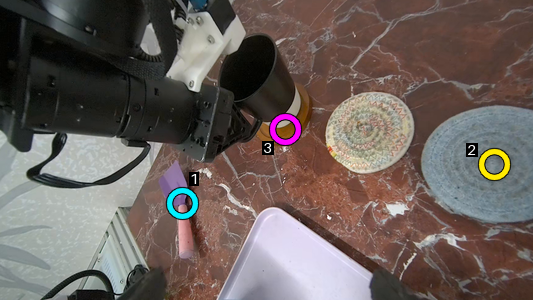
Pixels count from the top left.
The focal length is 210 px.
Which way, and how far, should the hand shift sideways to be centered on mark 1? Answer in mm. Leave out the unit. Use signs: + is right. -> -170
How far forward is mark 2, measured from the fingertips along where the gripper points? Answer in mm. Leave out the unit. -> 112
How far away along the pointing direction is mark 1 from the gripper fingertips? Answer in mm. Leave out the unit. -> 295
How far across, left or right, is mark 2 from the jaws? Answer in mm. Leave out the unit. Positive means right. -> 224
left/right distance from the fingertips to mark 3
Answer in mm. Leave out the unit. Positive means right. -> 38
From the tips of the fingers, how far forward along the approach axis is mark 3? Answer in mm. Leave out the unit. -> 259
